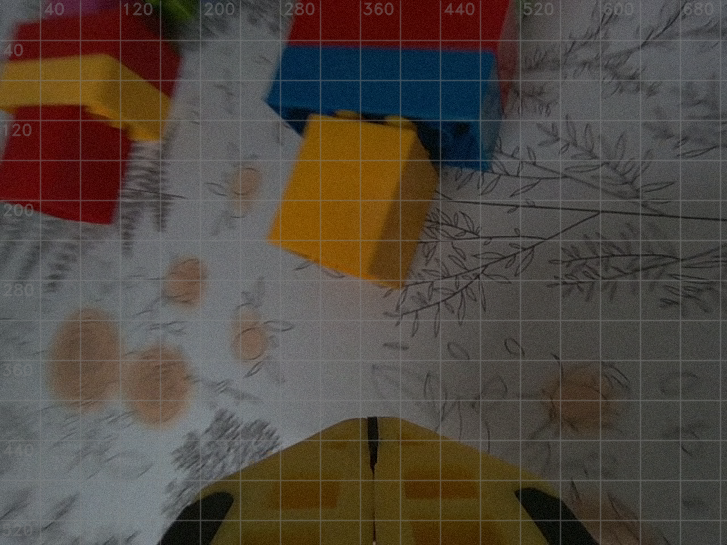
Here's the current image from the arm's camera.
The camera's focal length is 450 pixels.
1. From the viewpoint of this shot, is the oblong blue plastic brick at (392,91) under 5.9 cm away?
No
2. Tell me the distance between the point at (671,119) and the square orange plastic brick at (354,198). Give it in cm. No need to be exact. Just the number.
9
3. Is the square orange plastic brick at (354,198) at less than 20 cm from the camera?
Yes
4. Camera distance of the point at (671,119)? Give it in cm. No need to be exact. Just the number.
12
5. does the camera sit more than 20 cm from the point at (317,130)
No
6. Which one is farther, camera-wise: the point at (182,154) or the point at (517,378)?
point at (182,154)
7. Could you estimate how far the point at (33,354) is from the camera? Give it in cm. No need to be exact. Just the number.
19
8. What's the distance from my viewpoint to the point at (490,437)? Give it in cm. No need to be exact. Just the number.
12
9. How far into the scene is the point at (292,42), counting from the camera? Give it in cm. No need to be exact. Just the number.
13
